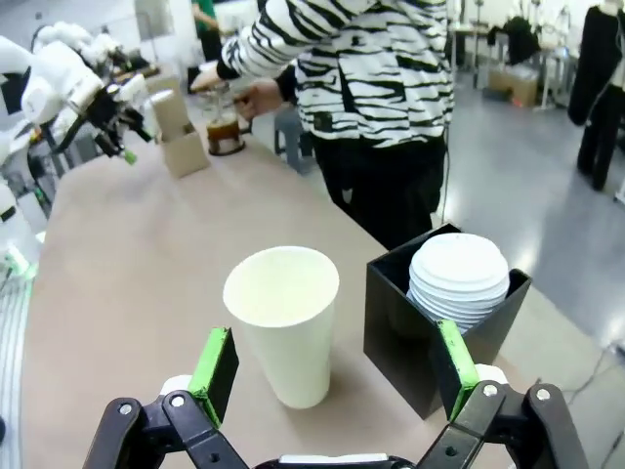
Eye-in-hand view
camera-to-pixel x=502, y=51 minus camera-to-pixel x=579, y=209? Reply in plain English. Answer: Subtracting the depth of pixel x=579, y=209 from that of pixel x=502, y=51 gives 5.3 ft.
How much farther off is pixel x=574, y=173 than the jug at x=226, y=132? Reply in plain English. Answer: Subtracting the depth of the jug at x=226, y=132 from that of pixel x=574, y=173 gives 5.2 ft.
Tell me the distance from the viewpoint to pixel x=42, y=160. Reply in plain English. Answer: The camera is separated from pixel x=42, y=160 by 6.1 ft.
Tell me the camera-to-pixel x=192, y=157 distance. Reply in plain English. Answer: Seen from the camera, pixel x=192, y=157 lies at a depth of 2.6 ft.
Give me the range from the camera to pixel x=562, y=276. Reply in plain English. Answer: Relative to the camera, pixel x=562, y=276 sits at a depth of 5.2 ft.
